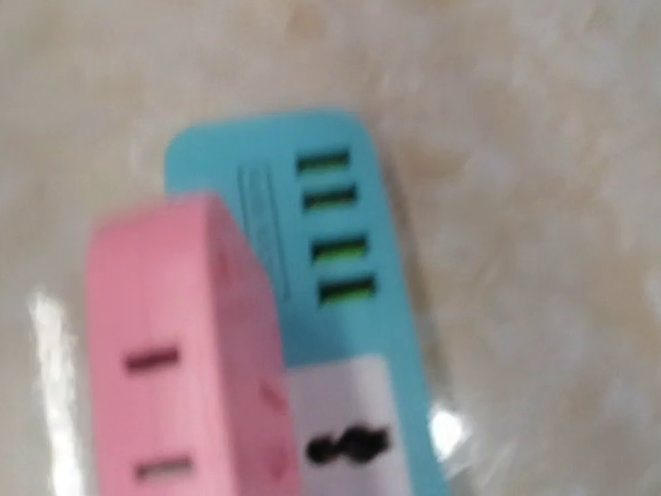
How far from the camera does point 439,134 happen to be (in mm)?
196

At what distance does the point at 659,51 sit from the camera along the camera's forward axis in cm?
21.5

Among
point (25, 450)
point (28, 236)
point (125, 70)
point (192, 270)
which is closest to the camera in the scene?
point (192, 270)

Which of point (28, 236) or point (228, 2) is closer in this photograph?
point (28, 236)

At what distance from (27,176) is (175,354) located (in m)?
0.127

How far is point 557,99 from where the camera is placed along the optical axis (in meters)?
0.203

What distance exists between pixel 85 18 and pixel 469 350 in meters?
0.157

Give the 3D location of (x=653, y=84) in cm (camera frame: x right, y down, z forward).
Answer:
(10.7, -5.4, 20.9)

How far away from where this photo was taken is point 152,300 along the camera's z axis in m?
0.082

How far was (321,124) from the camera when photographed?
0.518 feet

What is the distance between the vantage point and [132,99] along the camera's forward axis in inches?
7.68

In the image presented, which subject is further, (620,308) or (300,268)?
(620,308)

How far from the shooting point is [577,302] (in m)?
0.177

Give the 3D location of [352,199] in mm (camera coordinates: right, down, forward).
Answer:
(5, -11, 154)

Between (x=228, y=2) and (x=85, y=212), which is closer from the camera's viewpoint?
(x=85, y=212)

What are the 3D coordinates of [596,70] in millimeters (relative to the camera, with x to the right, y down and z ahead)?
(87, -58, 209)

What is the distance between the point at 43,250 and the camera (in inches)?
6.86

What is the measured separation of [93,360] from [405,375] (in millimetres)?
72

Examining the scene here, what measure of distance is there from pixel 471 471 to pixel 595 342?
0.159 feet

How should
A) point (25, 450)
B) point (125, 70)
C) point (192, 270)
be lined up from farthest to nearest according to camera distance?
point (125, 70), point (25, 450), point (192, 270)

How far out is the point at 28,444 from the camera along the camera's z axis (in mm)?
154

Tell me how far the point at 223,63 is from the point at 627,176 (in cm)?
12.7

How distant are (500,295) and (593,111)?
2.83 inches
